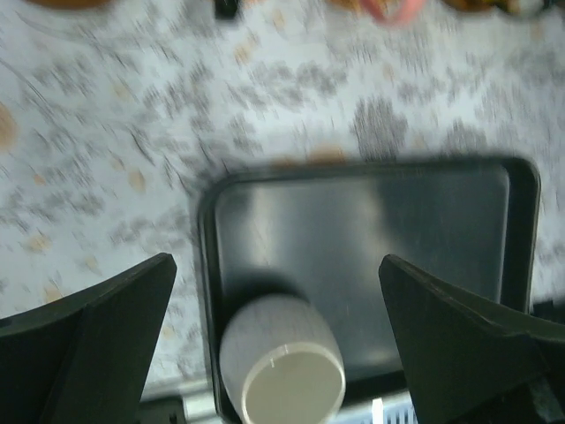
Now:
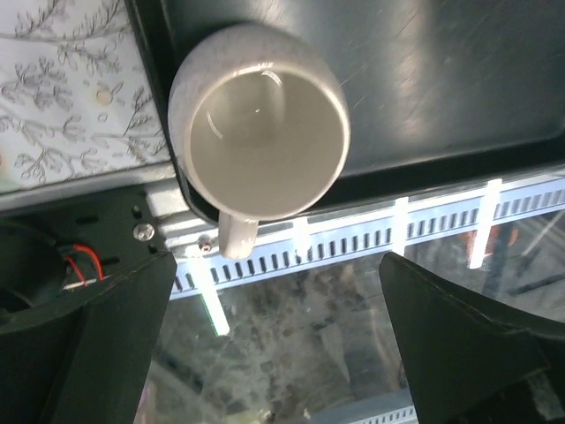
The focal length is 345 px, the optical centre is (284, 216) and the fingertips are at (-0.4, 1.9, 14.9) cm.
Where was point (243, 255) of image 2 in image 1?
out of view
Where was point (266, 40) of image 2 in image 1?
[294, 322]
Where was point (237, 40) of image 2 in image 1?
[276, 321]
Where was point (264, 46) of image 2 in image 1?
[294, 332]
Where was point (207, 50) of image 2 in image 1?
[258, 327]
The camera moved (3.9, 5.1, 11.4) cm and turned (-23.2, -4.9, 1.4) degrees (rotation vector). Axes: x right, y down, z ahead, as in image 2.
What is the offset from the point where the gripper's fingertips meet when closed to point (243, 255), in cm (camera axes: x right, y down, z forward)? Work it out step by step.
Same point in image 1: out of view, so can't triangulate
Depth by eye ≈ 20.0 cm
Right of the camera = (x − centre x) × depth ÷ focal length = (243 − 284) × 20.0 ÷ 345 = -2.4 cm
Down from the camera = (y − centre y) × depth ÷ focal length = (255 − 216) × 20.0 ÷ 345 = 2.3 cm
From the fingertips = (right, down, depth) − fingertips = (-2.4, 2.3, 20.0) − (-0.4, 1.9, 14.9) = (-2.0, 0.4, 5.1) cm
Would closing now pinch that exact spot? no
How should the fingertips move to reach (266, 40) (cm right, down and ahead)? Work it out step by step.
Same point in image 1: (294, 322)
Lens distortion: small
With the camera's turn undone = (294, 322) rotated by (23.2, 4.9, -1.4) degrees = (324, 179)
Parallax in y = 179 − 40 = 139 px
Pixels from centre = 179 − 216 = -37 px
Depth = (focal length × move down − pixels from centre × move ahead) ÷ parallax = (345 × 5.1 − (-37) × 11.4) ÷ 139 = (1759.5 − (-421.8)) ÷ 139 = 2181.3 ÷ 139 = 15.7 cm
Right of the camera = (x − centre x) × depth ÷ focal length = (266 − 284) × 15.7 ÷ 345 = -0.8 cm
Down from the camera = (y − centre y) × depth ÷ focal length = (40 − 216) × 15.7 ÷ 345 = -8.0 cm
From the fingertips = (right, down, depth) − fingertips = (-0.8, -8.0, 15.7) − (-0.4, 1.9, 14.9) = (-0.4, -9.9, 0.8) cm
Would closing now pinch that exact spot? no
